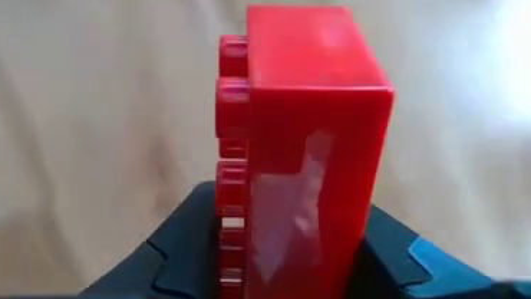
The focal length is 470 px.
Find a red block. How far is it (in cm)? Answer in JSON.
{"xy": [306, 92], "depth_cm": 6.4}
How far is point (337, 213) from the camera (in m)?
0.07
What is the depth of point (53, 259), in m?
0.17
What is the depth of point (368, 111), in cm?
6.4
